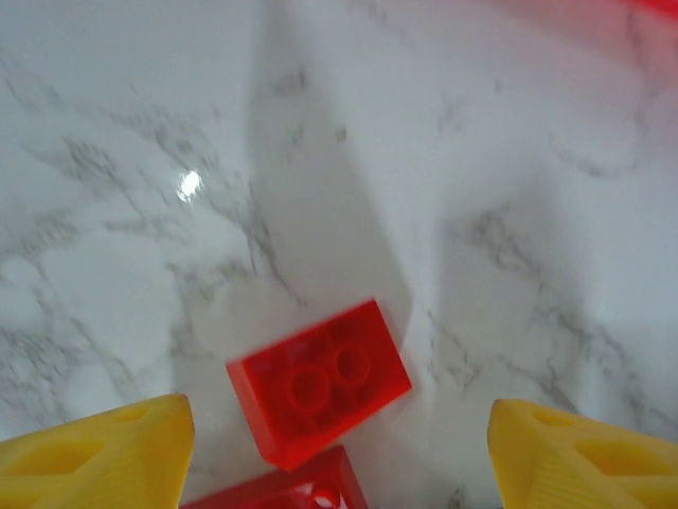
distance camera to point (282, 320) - 145 mm
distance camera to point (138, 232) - 151 mm
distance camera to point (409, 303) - 142 mm
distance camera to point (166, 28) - 154 mm
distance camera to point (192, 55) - 152 mm
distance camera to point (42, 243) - 154 mm
